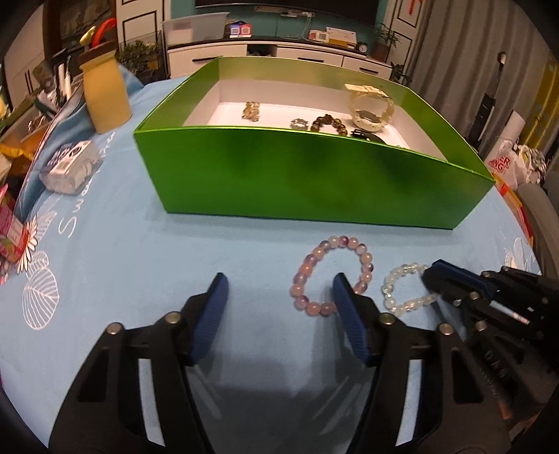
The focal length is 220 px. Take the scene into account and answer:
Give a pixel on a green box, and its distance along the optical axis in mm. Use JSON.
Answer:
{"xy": [314, 182], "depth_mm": 125}

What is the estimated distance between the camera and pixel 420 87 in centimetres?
176.2

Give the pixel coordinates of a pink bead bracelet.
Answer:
(332, 275)

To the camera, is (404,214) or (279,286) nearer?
(279,286)

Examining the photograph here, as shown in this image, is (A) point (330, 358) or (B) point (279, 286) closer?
(A) point (330, 358)

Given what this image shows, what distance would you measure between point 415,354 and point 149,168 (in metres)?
0.169

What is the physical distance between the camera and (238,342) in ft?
0.341

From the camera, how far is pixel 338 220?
0.157 meters

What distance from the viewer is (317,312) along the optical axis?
0.117 metres

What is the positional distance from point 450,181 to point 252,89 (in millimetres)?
257

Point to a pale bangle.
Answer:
(370, 108)

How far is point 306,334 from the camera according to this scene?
0.110 meters

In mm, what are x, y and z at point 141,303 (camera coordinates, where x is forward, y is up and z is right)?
(108, -52, -87)

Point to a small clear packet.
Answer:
(70, 167)

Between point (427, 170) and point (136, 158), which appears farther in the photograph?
point (136, 158)

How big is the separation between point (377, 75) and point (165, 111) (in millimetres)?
2266

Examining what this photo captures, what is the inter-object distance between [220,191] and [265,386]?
119mm

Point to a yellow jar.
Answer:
[104, 94]

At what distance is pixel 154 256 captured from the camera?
12.8cm

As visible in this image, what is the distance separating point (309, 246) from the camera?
145 mm

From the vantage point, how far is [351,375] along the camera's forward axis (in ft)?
0.313

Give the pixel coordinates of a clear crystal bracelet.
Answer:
[405,290]

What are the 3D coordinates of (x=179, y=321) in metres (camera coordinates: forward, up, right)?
(0.070, -0.039, -0.039)
